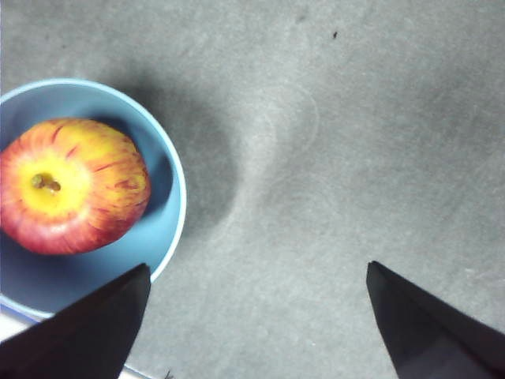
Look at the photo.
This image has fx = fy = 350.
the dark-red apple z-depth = 171 millimeters
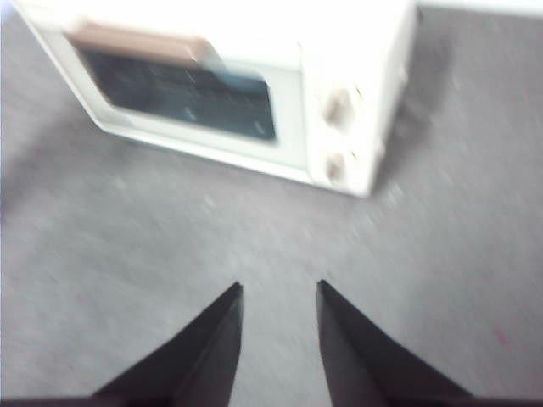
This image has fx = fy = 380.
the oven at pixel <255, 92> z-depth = 355 millimeters
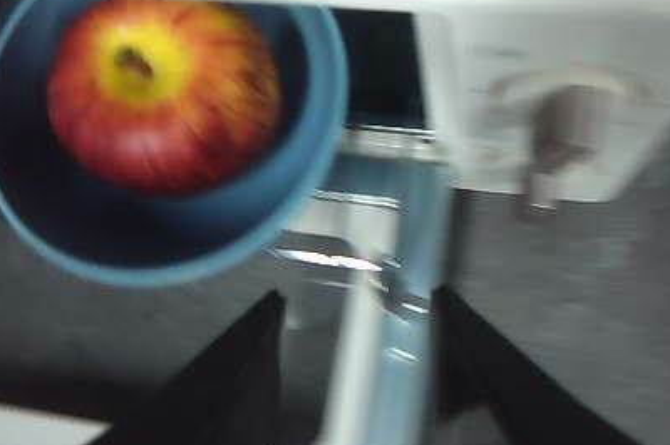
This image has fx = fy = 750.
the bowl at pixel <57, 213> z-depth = 248 millimeters
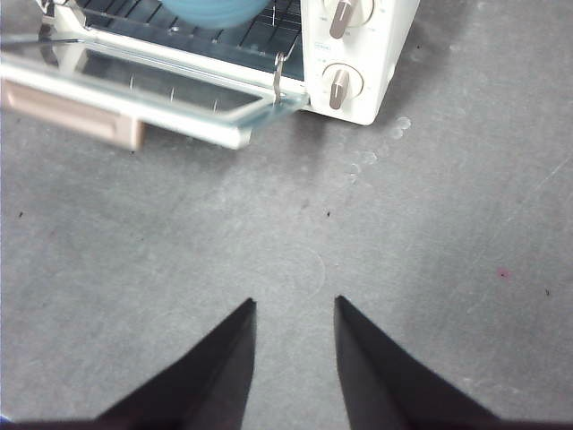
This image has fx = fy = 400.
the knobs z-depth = 335 millimeters
